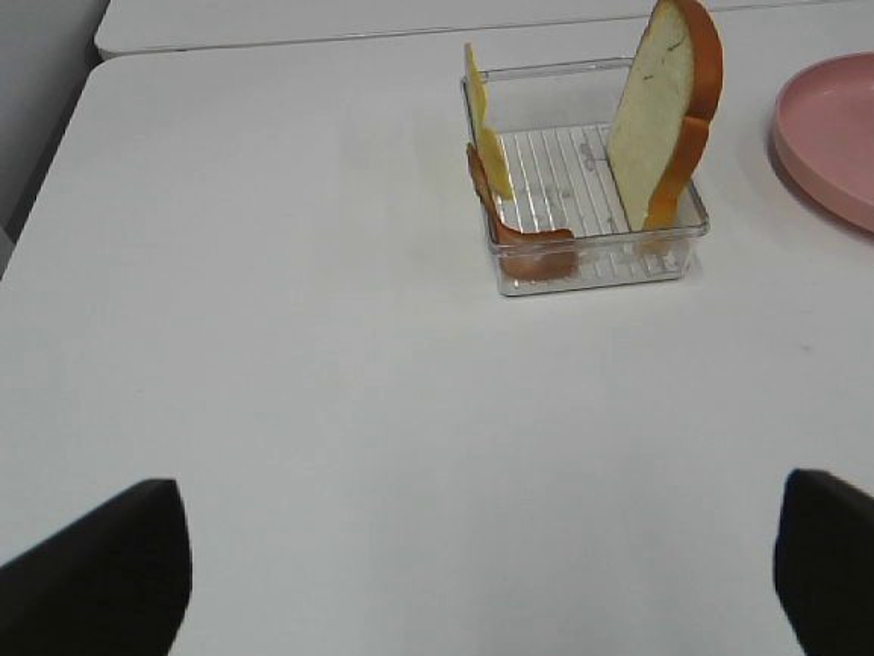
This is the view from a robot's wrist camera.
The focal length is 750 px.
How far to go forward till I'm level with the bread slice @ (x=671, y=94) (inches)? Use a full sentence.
To be level with the bread slice @ (x=671, y=94), the gripper must still advance 14.3 inches.

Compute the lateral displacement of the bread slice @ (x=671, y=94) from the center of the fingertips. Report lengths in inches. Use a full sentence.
To line the gripper up with the bread slice @ (x=671, y=94), it needs to move 4.7 inches right.

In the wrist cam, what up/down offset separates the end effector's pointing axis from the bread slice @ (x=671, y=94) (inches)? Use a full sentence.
In tool coordinates, the vertical delta from the gripper's pointing axis to the bread slice @ (x=671, y=94) is 1.8 inches up.

